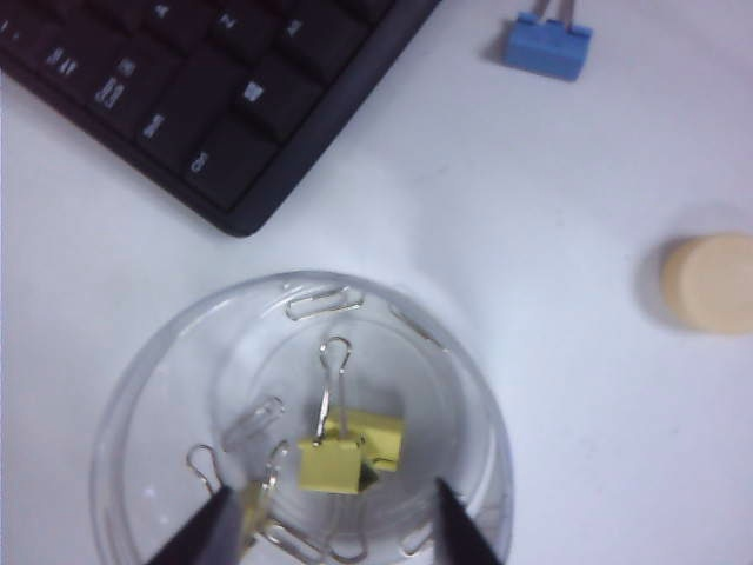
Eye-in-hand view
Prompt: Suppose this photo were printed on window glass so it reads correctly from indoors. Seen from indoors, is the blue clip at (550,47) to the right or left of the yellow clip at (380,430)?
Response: right

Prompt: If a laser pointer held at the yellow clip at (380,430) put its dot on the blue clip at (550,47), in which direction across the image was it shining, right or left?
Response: right

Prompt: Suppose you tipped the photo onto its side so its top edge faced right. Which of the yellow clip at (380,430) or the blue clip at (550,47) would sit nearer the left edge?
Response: the yellow clip

